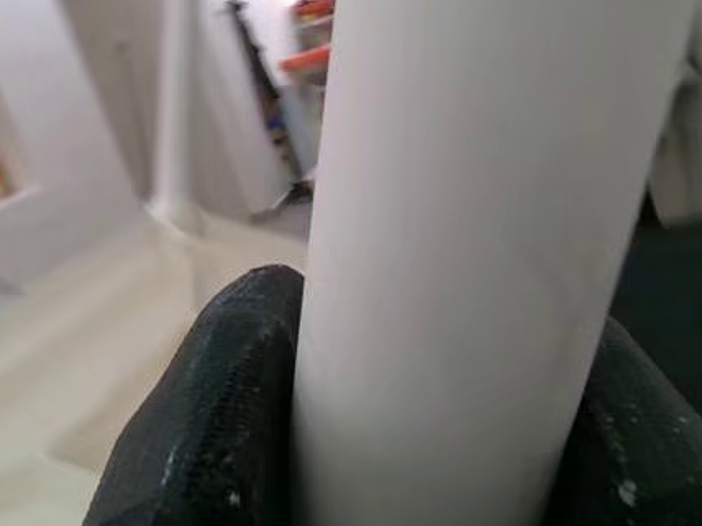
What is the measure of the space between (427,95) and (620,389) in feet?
0.123

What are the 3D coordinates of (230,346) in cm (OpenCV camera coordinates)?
(-1.3, 0.9, 7.1)

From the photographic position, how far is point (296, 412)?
7.1 centimetres

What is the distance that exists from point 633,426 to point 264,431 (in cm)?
3.6

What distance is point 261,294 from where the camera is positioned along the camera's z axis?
0.259 ft

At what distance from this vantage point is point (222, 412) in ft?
0.213

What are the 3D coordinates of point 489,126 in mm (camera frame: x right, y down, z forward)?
(12, -12, 56)

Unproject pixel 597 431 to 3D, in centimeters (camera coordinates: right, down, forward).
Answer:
(2.4, 1.7, 6.8)

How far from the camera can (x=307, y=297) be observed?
67mm

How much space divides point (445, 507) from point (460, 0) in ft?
0.152

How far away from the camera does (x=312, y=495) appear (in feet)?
0.231

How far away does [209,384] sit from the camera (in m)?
0.067

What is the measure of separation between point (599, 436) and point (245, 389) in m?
0.035

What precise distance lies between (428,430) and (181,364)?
27 millimetres

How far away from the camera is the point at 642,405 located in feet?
0.225

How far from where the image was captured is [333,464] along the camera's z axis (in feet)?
0.221

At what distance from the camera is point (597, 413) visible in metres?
0.069

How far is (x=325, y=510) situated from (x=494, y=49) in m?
0.048
